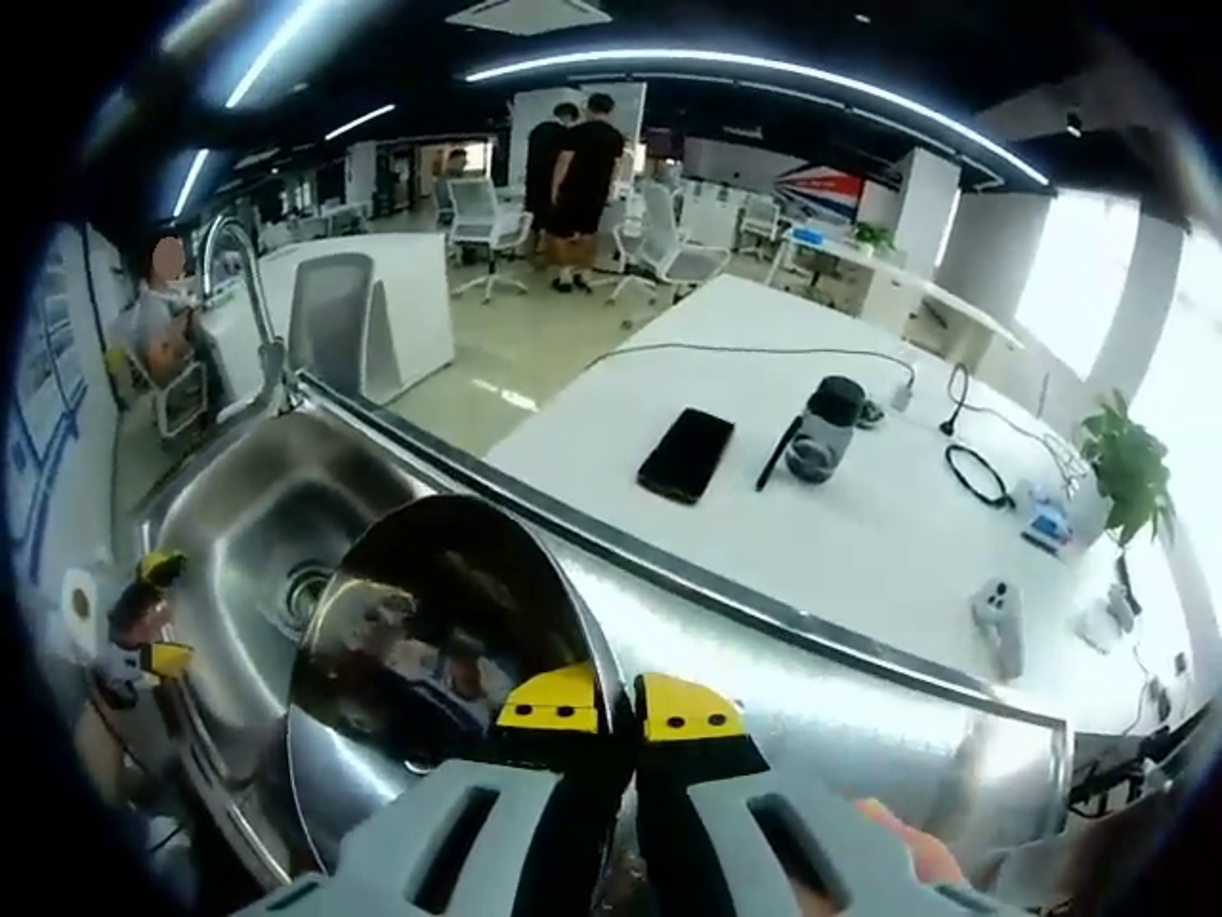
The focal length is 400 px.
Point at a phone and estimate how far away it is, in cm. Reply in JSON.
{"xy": [676, 472], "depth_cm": 46.0}
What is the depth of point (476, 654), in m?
0.163
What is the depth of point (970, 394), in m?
0.814
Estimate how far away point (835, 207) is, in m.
3.709
